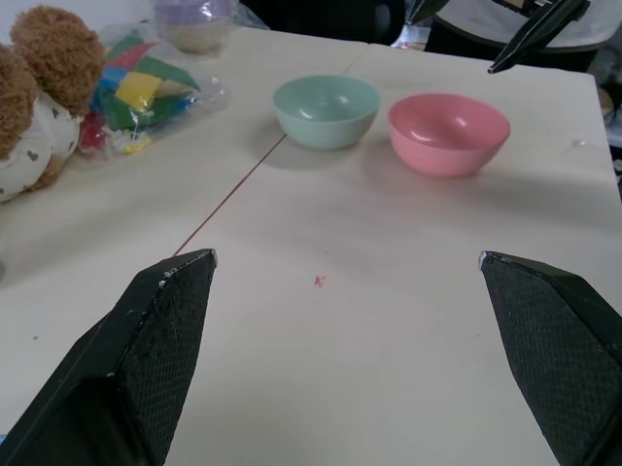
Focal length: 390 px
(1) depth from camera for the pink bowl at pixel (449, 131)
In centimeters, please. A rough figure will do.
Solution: ~44 centimeters
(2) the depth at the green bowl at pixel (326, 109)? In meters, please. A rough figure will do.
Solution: ~0.47 meters
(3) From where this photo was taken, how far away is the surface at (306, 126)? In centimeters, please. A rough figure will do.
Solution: ~39 centimeters
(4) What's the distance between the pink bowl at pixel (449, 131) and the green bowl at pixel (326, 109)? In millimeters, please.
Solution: ~148 millimeters
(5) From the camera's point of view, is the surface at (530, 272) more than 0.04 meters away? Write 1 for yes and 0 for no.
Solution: 1
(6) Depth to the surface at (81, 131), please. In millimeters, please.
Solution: ~392 millimeters
